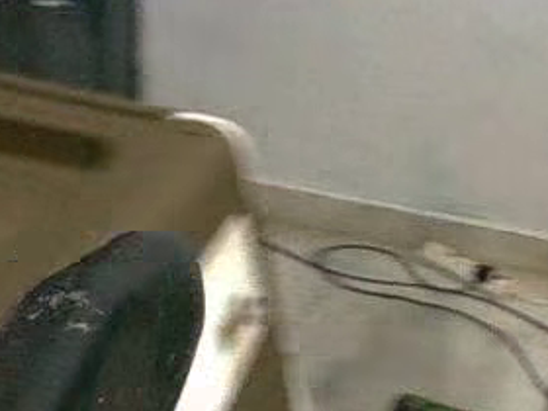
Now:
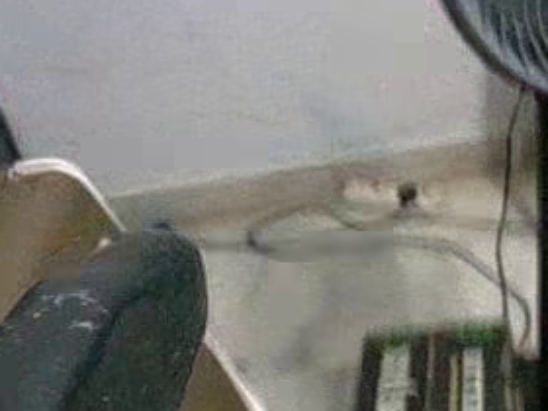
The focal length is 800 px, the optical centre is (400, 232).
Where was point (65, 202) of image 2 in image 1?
[218, 164]
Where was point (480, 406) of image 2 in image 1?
out of view
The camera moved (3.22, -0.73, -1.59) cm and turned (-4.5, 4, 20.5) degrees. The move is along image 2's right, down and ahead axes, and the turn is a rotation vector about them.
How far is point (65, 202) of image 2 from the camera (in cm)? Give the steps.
Match in image 1: (218, 164)
Lens distortion: small
Without the rotation = (218, 164) rotated by (4.5, -4, -20.5) degrees = (134, 180)
Disparity in x = 134 - 65 = 69 px
Pixels from centre = 134 - 400 = -266 px
Depth = (focal length * move right - pixels from centre * move ahead) / disparity = (800 * 3.22 - (-266) * (-1.59)) / 69 = (2576 - 422.94) / 69 = 2153.06 / 69 = 31.2 cm
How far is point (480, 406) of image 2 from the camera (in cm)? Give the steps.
Match in image 1: out of view, so can't triangulate
Depth: about 88.7 cm
